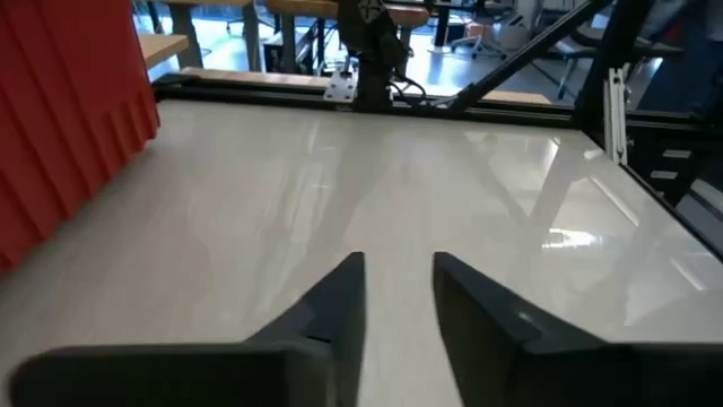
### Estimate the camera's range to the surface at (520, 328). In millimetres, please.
62 millimetres.

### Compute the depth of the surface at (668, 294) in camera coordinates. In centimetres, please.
32.2 centimetres.

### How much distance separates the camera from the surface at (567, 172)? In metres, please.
0.504 metres.

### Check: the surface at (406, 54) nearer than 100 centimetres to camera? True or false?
True.

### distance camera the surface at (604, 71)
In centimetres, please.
56.9 centimetres.

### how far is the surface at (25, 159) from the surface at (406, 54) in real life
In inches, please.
19.6 inches.

